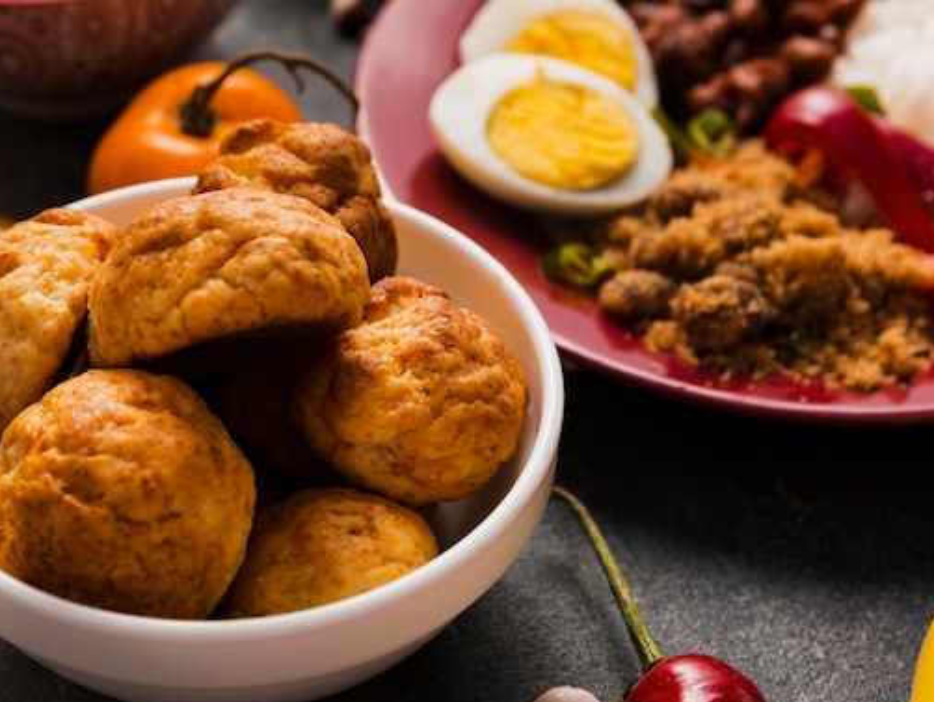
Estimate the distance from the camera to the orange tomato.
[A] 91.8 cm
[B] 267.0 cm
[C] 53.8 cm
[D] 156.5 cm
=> [C] 53.8 cm
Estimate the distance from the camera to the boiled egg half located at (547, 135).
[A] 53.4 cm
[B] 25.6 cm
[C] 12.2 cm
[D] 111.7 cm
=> [A] 53.4 cm
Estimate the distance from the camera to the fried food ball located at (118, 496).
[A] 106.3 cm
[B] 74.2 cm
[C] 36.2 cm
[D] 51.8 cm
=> [C] 36.2 cm
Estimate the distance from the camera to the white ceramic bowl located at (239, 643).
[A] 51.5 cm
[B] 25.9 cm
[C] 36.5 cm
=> [C] 36.5 cm
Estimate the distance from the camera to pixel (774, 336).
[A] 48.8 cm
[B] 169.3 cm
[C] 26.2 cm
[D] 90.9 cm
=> [A] 48.8 cm
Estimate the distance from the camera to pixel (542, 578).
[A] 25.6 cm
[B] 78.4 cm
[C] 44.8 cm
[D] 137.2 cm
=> [C] 44.8 cm
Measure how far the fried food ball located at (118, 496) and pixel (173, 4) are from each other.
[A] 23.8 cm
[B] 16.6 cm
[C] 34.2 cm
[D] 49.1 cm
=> [A] 23.8 cm
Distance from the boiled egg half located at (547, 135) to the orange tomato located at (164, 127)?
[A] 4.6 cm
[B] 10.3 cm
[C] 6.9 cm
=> [B] 10.3 cm
